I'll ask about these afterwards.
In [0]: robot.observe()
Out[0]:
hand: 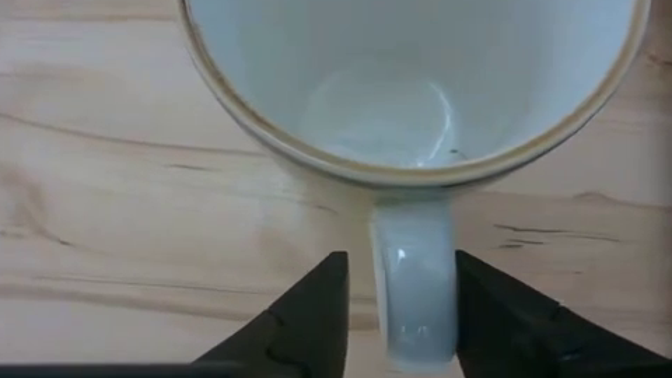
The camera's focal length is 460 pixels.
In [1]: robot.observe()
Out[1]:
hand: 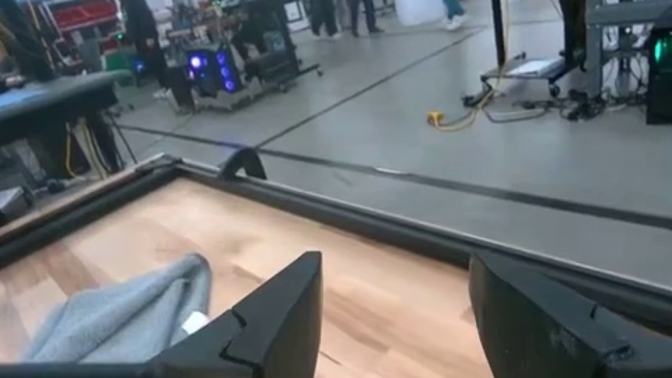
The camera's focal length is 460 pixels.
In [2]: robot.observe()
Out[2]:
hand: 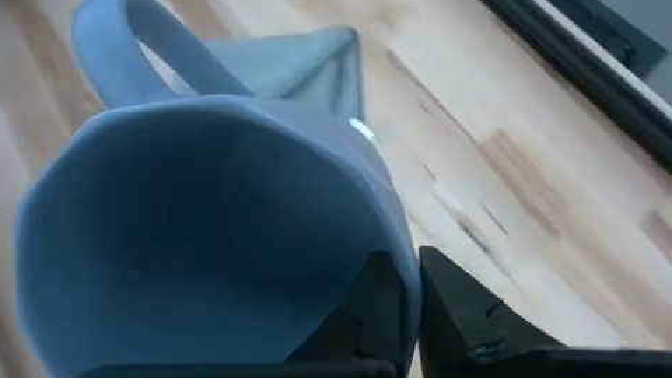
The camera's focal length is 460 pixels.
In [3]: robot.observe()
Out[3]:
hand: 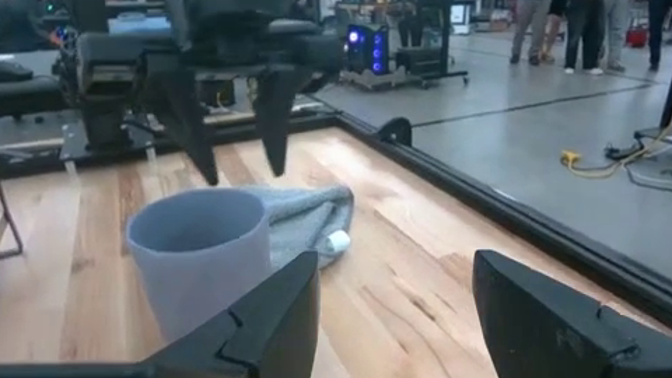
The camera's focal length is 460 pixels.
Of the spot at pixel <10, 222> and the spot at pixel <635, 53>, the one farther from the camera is the spot at pixel <635, 53>.
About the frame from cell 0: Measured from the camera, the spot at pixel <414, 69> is 0.17 m away.
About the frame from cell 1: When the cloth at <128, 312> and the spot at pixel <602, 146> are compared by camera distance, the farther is the spot at pixel <602, 146>.
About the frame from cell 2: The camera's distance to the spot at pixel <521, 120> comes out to 0.35 m.
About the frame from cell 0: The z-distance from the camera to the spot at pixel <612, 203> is 0.20 m.
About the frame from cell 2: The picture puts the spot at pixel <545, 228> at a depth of 0.32 m.
